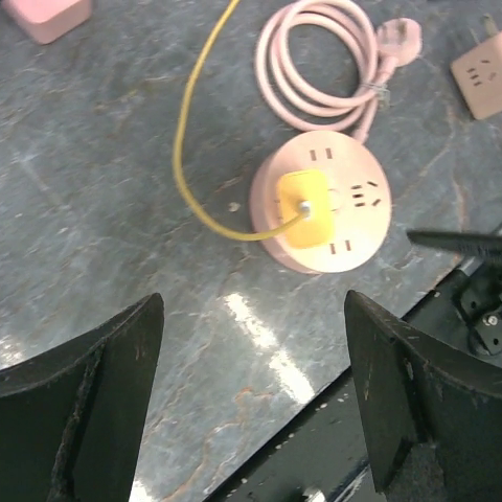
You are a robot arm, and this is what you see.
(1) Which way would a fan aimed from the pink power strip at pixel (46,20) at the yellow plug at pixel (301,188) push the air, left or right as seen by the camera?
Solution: right
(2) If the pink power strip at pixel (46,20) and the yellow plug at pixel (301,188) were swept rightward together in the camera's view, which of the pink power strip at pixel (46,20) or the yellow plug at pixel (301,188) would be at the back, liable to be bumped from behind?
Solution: the pink power strip
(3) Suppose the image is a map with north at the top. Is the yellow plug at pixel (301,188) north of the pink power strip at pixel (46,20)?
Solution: no
